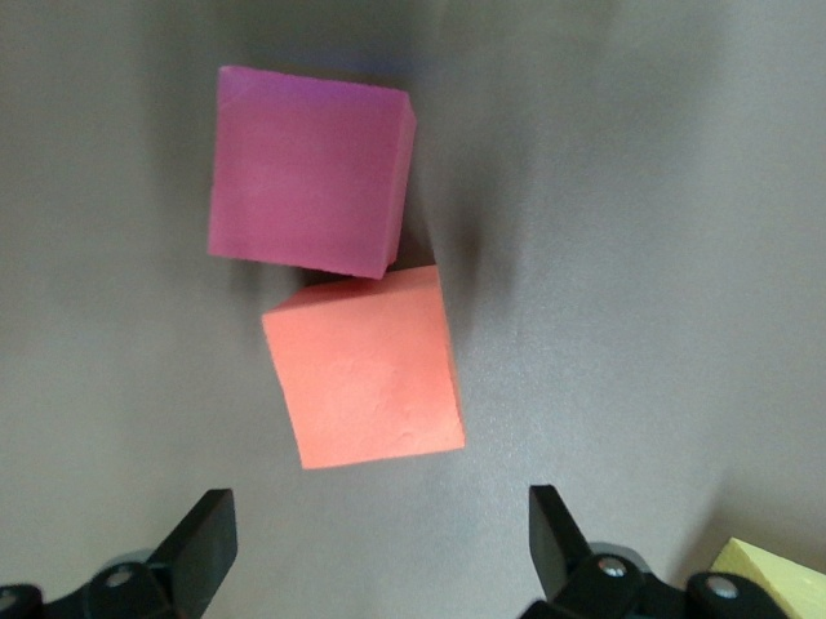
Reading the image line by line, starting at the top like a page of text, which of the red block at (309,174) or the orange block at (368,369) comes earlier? the red block
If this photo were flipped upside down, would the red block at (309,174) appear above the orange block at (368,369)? no
